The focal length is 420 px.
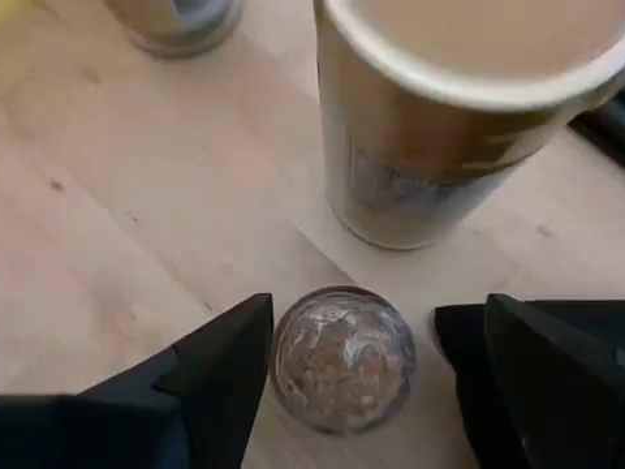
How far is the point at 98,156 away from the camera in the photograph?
186 mm

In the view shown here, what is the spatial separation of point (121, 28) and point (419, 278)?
17.6 centimetres

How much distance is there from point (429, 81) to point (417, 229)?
77 mm

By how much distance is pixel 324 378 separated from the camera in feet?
0.466

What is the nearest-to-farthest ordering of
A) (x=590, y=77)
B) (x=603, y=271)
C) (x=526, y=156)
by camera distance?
(x=590, y=77)
(x=526, y=156)
(x=603, y=271)

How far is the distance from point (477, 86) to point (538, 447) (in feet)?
0.226

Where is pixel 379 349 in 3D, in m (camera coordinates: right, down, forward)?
(0.023, 0.039, 0.143)

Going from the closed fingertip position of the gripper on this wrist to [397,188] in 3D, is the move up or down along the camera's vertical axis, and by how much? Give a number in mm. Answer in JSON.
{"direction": "up", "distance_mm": 31}

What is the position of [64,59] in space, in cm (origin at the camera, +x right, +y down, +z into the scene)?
(-11.2, -7.9, 19.8)

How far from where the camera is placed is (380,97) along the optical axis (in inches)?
2.77

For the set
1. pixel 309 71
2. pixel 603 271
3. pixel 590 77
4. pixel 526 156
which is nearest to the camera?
pixel 590 77

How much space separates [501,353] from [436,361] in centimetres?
6.8

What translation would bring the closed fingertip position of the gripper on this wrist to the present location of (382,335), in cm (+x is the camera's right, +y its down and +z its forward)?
(0.6, 1.6, 3.7)

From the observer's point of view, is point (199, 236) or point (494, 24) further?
point (199, 236)

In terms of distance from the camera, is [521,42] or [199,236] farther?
[199,236]

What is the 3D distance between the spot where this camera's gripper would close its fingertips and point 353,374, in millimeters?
43

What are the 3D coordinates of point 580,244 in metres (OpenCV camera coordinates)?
(0.108, 0.004, 0.162)

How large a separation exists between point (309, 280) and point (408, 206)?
0.066 meters

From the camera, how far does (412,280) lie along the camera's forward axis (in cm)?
16.4

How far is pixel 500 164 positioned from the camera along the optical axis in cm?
8.5

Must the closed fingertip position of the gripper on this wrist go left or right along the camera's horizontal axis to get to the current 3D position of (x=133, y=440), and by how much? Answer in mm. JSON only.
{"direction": "left", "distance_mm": 38}

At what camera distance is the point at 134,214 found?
179mm

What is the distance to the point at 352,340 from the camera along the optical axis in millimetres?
144

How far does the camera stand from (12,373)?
167 mm

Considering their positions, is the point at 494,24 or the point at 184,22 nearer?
the point at 494,24

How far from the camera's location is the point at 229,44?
7.68 inches

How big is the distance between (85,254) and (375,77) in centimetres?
15.3
